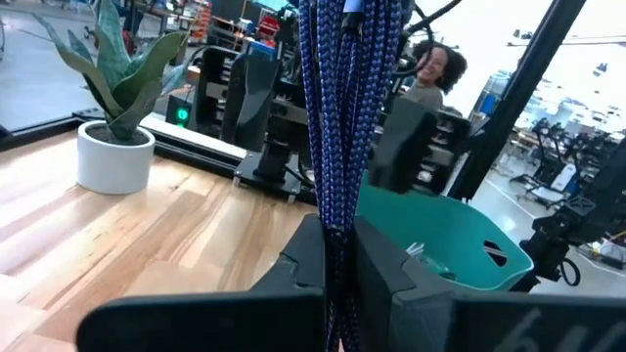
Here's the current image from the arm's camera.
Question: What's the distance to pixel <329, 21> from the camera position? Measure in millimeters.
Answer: 89

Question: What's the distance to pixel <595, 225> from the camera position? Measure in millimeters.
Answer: 587

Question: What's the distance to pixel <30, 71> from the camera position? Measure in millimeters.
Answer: 3043

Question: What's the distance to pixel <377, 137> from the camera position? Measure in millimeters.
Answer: 216

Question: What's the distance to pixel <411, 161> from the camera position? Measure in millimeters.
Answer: 210

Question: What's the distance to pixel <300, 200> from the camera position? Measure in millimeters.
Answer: 612

